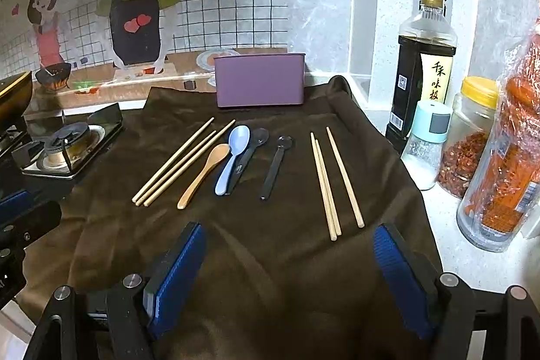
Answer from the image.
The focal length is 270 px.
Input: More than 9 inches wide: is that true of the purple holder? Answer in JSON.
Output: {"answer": false}
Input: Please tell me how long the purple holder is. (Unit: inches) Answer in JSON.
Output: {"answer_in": 7.1}
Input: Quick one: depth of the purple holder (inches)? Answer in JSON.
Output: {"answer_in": 20.6}
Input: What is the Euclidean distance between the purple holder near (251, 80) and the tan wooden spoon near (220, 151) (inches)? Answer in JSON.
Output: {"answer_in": 7.3}
